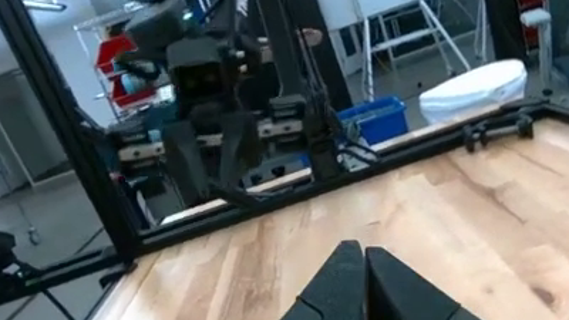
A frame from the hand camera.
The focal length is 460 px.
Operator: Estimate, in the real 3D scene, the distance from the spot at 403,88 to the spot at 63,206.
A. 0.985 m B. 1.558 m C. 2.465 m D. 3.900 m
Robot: D
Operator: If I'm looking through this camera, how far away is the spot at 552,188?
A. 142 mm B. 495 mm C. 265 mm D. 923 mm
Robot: B
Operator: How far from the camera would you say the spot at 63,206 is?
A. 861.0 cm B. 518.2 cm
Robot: B
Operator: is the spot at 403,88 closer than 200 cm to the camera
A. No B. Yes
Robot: A
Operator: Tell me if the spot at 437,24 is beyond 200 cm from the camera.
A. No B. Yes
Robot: B
